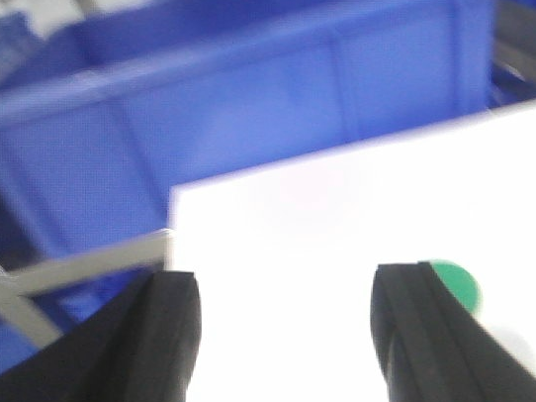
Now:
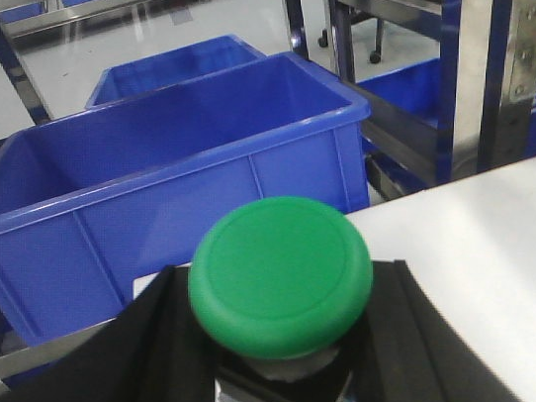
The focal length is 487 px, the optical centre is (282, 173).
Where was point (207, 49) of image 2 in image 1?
out of view
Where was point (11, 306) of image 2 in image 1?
[33, 209]
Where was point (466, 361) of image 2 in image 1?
on the gripper
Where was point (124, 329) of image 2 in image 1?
on the gripper
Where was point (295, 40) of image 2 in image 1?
out of view
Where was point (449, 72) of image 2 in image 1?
out of view
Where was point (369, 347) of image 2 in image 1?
on the gripper
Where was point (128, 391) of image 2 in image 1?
on the gripper
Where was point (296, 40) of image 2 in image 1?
out of view
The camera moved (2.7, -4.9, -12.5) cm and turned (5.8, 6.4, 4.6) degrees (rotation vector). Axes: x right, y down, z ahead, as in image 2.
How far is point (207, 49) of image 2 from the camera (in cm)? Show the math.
In image 1: out of view, so can't triangulate
Depth ≈ 120.2 cm
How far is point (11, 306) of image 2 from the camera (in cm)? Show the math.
In image 1: (33, 209)
Lens distortion: small
With the camera's turn undone = (33, 209) rotated by (-5.8, -6.4, -4.6) degrees = (-39, 287)
Disparity in x = -39 − 11 = -50 px
Pixels from centre = -39 − 282 = -321 px
Depth = (focal length × move right − pixels from centre × move ahead) / disparity = (487 × 2.7 − (-321) × (-12.5)) / (-50) = (1314.9 − 4012.5) / (-50) = -2697.6 / (-50) = 54.0 cm
